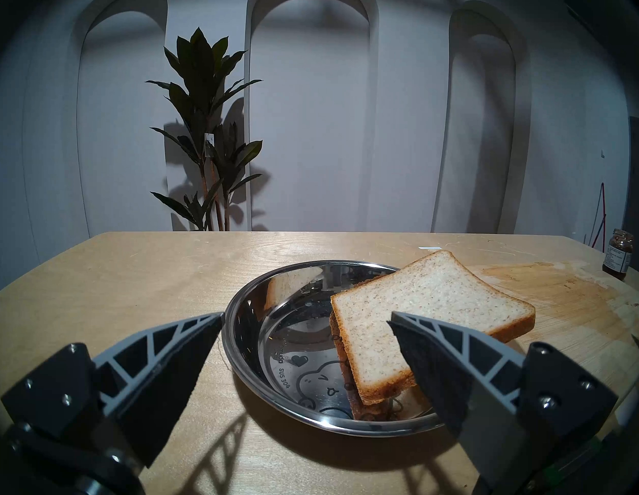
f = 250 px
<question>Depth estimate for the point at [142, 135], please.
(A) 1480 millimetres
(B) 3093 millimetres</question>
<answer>(A)</answer>
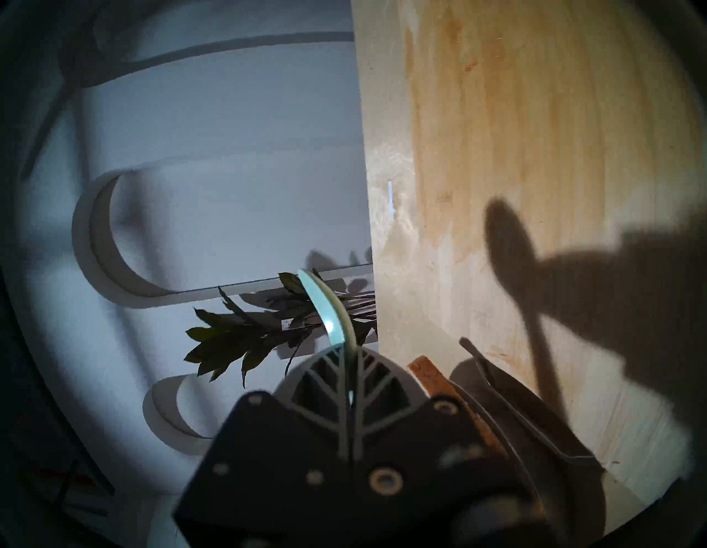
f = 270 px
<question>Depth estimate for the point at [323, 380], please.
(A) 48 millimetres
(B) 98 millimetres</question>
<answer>(B)</answer>
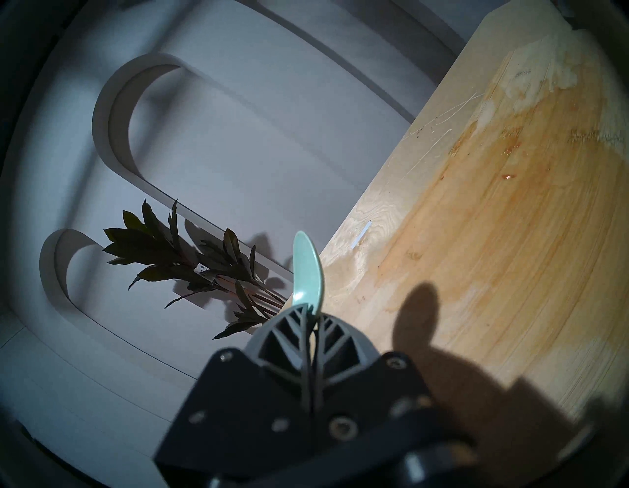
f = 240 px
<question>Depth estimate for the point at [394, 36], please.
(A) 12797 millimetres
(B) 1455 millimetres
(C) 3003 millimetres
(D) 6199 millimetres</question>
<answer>(B)</answer>
